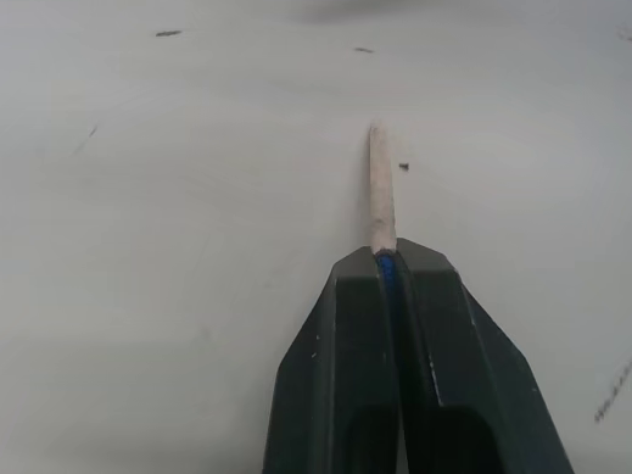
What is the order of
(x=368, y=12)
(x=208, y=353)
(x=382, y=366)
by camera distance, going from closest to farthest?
(x=382, y=366) → (x=208, y=353) → (x=368, y=12)

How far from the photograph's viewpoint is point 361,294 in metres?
0.071

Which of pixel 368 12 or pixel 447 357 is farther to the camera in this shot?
pixel 368 12

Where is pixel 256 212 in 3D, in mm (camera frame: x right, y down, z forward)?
(-14, -6, 117)

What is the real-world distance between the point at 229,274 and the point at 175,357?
21mm

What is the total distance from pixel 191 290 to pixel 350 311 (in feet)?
0.161

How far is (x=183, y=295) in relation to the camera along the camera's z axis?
0.105 m

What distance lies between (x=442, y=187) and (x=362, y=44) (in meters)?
0.065

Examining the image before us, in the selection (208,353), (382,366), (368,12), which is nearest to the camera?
(382,366)

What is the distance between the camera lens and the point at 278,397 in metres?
0.064

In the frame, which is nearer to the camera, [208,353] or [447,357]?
[447,357]

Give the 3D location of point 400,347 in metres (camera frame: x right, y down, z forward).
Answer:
(0.012, 0.016, 0.071)

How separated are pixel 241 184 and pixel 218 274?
26 millimetres

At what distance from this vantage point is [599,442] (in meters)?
0.090

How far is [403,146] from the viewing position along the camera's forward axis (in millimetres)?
127

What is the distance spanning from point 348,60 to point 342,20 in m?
0.024

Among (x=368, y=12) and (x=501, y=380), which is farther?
(x=368, y=12)

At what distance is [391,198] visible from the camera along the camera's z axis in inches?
4.48

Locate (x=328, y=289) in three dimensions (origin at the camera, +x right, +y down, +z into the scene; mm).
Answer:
(2, 8, 75)

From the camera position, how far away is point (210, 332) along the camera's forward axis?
0.328 ft

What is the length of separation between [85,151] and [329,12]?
0.096 metres

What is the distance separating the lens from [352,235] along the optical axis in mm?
111

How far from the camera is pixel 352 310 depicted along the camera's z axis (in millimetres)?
68
